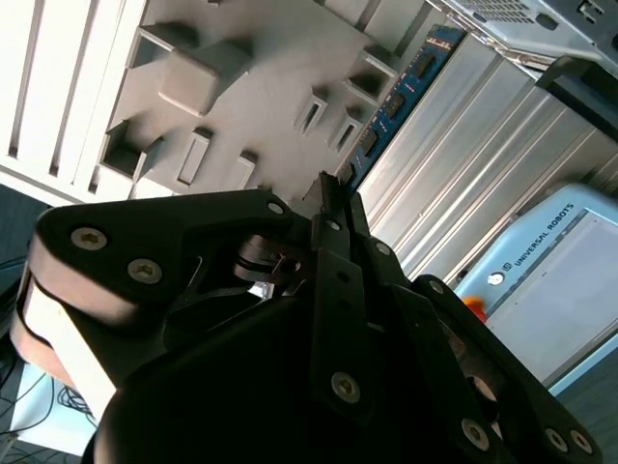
> Can you tell how far point (74, 258) is from the camera?
7.0 cm
> Can you tell how far point (42, 16) is from the camera?
31.6 cm
> Can you tell how far point (529, 383) is from the camera?
9.6 cm
> Can you tell how far point (580, 89) is from the camera?
20.8 cm
> Can you tell how far point (437, 202) is from the camera?
40.1 cm
> Can you tell how far point (408, 310) is from the camera?
9.5 cm
> Point (117, 218) — depth?
8.3 cm
